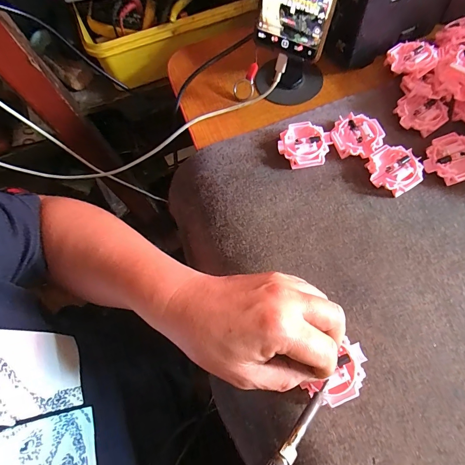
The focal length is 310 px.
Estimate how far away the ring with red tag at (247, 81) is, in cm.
36.6
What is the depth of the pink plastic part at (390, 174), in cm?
31.5
